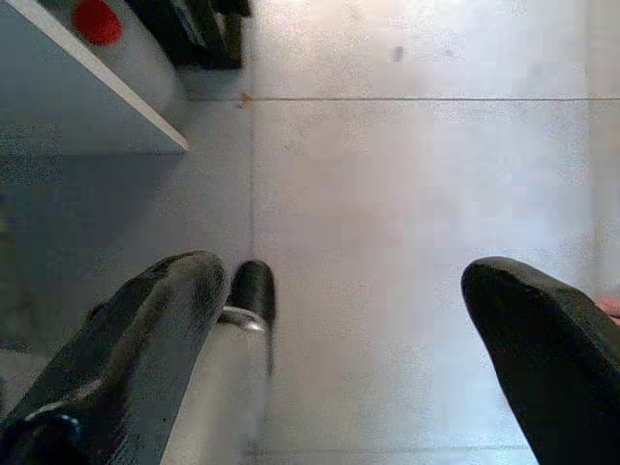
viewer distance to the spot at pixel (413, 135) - 24.6 in
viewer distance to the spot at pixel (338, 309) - 24.4 in
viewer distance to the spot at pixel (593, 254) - 24.9 in
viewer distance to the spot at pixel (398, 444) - 24.6 in
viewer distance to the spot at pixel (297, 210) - 24.2 in
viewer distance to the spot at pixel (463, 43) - 24.9 in
